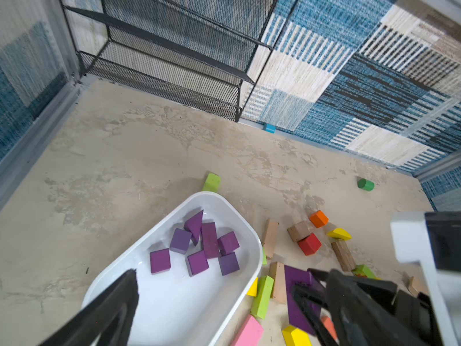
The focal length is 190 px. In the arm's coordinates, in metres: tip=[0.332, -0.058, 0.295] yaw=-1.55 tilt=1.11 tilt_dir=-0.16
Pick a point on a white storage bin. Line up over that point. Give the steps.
White storage bin: pixel (175, 299)
Where the gripper would land: (177, 301)
Offset right in the picture ≈ -0.003 m
Offset up in the picture ≈ 0.002 m
Picture right, in the arm's axes = (cos(yaw), sin(yaw)) = (cos(-1.55), sin(-1.55)) = (0.021, -1.000)
Picture up, in the arm's axes = (-sin(yaw), cos(yaw)) = (1.000, 0.021)
Move = offset right * picture right + offset up * picture up = -0.003 * (0.021, -1.000) + 0.002 * (1.000, 0.021) = (0.002, 0.003) m
Target = tip + move = (0.332, -0.058) + (0.002, 0.003) = (0.334, -0.055) m
Distance to move = sqrt(0.002^2 + 0.003^2) = 0.004 m
Already lined up (within 0.02 m)? 0.004 < 0.02, so yes
